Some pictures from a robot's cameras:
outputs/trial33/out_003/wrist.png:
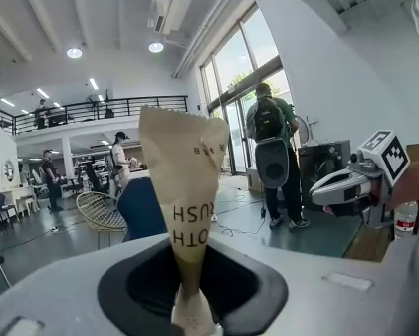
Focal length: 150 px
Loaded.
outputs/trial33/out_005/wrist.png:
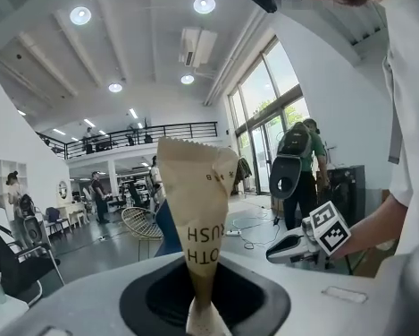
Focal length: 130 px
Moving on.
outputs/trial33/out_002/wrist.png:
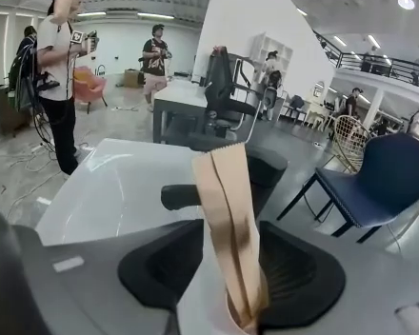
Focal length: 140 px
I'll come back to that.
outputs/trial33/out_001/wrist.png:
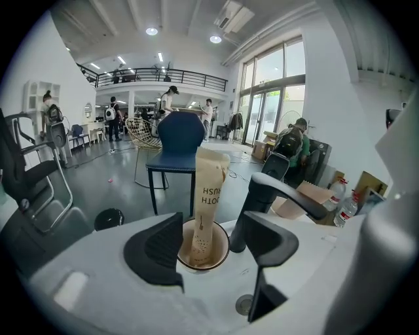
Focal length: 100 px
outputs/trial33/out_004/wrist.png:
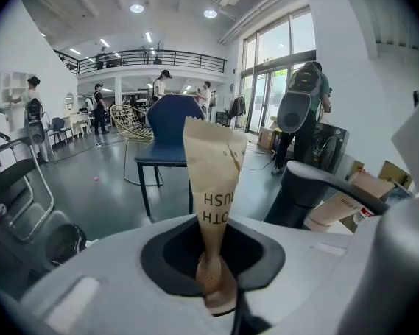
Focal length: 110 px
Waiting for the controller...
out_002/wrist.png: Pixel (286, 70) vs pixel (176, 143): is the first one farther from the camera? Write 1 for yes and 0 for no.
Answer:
1
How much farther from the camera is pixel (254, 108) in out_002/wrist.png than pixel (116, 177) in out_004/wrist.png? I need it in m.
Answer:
0.50 m
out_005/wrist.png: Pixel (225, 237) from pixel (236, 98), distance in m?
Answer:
Around 5.59 m
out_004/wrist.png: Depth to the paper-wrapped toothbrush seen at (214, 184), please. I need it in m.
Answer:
Around 0.07 m
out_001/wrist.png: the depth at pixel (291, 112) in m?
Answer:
Around 2.32 m
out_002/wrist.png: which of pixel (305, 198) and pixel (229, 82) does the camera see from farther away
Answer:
Pixel (229, 82)
